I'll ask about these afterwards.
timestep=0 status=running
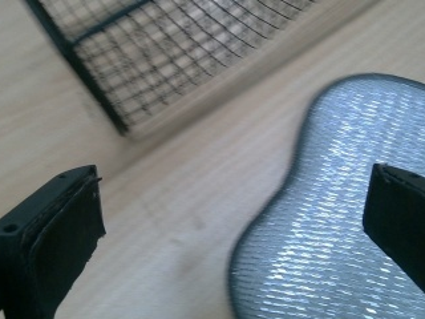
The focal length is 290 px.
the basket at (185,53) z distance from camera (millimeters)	227
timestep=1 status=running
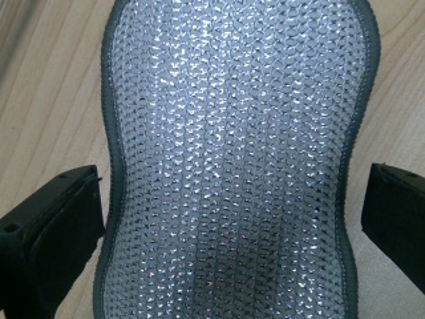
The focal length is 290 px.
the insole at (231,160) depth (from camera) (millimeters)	96
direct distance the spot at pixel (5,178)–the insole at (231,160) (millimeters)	104
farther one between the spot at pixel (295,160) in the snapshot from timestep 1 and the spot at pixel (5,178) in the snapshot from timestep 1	spot at pixel (5,178) in the snapshot from timestep 1
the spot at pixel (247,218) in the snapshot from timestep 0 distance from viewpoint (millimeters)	169
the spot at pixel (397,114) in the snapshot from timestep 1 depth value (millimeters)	115
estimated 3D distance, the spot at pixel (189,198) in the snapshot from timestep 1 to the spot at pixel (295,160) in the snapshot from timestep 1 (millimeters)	37
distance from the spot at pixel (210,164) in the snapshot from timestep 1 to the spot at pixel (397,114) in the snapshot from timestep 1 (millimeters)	78
